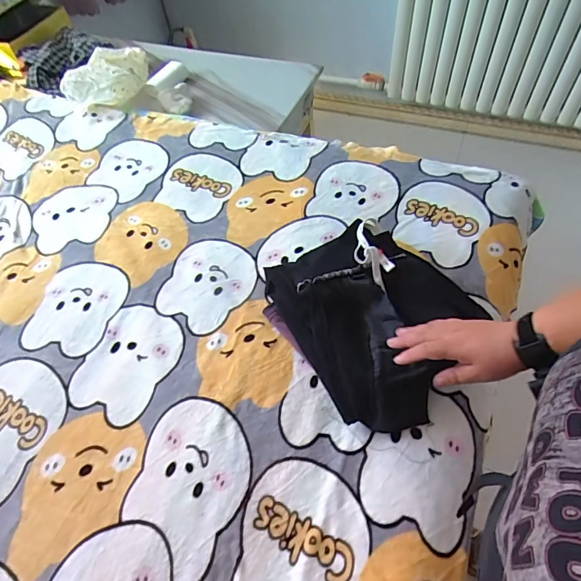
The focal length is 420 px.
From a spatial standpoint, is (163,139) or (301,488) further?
(163,139)

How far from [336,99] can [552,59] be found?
3.154ft

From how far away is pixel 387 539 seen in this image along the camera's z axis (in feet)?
1.854

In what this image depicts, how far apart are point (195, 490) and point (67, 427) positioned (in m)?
0.246

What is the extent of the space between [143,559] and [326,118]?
2241mm

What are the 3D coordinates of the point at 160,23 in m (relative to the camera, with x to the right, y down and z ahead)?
(-0.605, -1.243, 1.965)

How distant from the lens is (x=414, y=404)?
638mm

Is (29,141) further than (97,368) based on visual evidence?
Yes

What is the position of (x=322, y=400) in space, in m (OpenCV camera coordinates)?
(0.051, 0.179, 0.688)

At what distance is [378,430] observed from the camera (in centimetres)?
63.8

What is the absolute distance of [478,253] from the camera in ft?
2.734

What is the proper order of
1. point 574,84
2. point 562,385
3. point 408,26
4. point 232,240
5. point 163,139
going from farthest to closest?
point 408,26, point 574,84, point 163,139, point 232,240, point 562,385

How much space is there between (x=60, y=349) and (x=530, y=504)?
2.543ft

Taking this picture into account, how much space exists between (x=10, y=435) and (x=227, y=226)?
0.547 metres

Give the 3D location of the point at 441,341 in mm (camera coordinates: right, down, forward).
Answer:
(196, 66, 549)

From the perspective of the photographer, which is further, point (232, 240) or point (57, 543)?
point (232, 240)

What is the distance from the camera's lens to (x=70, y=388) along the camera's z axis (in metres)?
0.733

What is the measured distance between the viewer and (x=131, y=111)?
44.73 inches

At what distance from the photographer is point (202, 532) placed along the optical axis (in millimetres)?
584

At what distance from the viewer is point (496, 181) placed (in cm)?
94.2

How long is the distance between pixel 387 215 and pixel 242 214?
0.314m

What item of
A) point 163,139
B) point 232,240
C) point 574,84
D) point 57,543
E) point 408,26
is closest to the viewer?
point 57,543

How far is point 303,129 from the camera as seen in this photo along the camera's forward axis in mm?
1417
